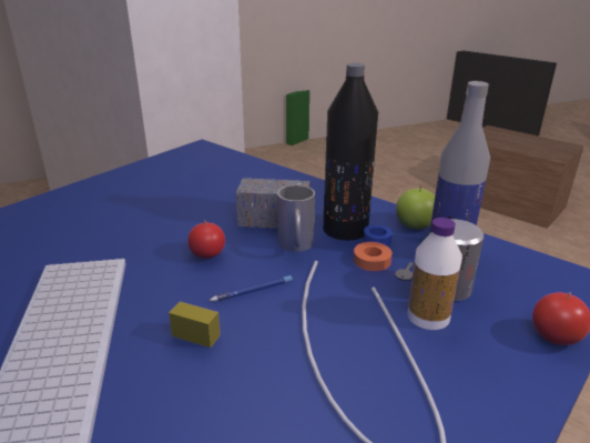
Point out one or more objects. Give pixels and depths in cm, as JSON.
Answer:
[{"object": "block", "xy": [194, 324], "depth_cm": 71.0}, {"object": "bottle", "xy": [435, 277], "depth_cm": 71.5}]

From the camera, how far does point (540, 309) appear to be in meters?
0.722

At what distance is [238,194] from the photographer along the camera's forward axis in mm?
989

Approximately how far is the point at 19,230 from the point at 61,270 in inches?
8.64

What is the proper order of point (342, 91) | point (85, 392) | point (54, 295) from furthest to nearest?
1. point (342, 91)
2. point (54, 295)
3. point (85, 392)

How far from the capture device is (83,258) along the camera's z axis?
3.014 ft

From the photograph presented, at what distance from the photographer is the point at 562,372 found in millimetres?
685

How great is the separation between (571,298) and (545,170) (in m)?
1.805

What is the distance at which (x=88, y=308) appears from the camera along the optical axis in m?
0.768

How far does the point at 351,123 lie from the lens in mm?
871

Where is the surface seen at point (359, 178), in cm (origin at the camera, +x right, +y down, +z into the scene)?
(11.4, -7.6, 92.0)

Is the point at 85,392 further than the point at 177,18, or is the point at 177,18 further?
the point at 177,18

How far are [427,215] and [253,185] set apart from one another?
334mm

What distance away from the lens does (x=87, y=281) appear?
83.0 cm

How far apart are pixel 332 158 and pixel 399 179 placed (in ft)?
6.756

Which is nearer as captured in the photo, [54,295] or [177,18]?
[54,295]

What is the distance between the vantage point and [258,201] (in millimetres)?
992

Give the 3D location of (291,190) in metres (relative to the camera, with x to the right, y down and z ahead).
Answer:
(-0.007, -0.057, 0.953)
